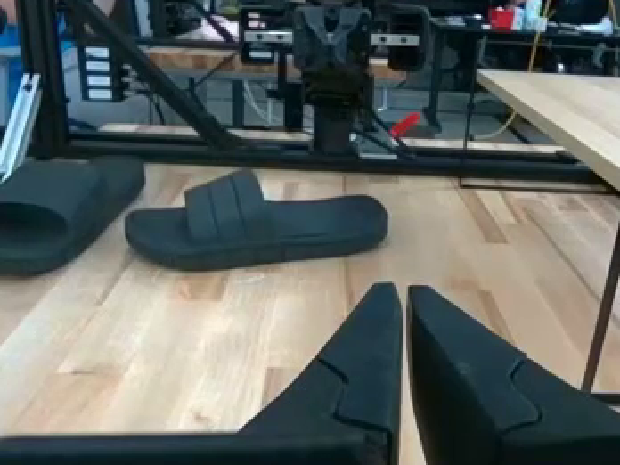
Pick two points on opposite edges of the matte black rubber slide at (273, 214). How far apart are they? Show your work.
Real size: about 23.3 cm
Opposite edges: (128, 231), (379, 203)
Size in pixels = sqrt((379 - 128)^2 + (231 - 203)^2) = 253 px
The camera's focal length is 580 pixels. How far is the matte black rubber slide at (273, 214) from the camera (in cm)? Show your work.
Depth = focal length * real size / size in pixels = 580 * 23.3 / 253 = 53.4 cm
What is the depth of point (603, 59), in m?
4.473
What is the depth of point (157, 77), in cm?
71.4
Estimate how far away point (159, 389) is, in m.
0.354
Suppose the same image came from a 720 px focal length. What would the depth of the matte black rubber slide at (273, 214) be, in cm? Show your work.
Depth = focal length * real size / size in pixels = 720 * 23.3 / 253 = 66.3 cm
